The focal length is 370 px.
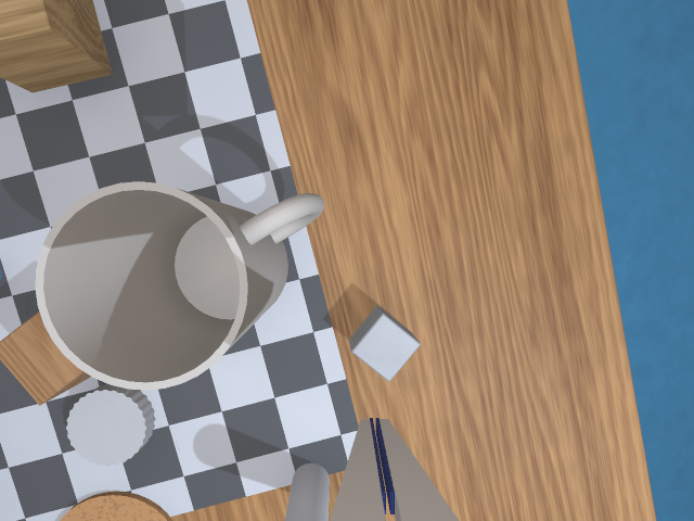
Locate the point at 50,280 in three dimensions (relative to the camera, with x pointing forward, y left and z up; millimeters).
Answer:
(139, 112, -8)

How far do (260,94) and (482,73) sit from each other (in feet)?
0.490

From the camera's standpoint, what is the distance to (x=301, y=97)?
246 millimetres

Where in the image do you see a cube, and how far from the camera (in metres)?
[383, 343], 0.226 metres

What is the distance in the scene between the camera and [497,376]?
0.261 meters

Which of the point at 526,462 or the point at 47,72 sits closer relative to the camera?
the point at 47,72

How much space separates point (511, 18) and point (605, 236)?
16.1cm

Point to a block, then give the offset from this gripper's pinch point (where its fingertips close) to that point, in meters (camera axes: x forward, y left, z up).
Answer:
(38, 361), offset (0.077, 0.185, 0.001)

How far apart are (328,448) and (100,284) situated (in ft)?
0.597

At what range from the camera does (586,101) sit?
886 mm

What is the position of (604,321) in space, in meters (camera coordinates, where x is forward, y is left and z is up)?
(0.260, -0.182, -0.043)

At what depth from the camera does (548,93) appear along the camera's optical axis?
0.250m

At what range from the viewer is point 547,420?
26.3 centimetres

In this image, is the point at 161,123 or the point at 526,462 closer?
the point at 161,123

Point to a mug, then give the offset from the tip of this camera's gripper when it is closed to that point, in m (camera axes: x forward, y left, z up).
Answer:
(161, 279), offset (0.094, 0.124, 0.047)

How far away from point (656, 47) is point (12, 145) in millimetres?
1236

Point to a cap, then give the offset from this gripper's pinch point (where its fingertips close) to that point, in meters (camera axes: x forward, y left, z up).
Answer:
(111,424), offset (0.111, 0.165, -0.049)

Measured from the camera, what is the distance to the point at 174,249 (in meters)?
0.241

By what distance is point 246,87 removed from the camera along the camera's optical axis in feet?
0.802

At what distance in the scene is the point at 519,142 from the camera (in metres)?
0.252
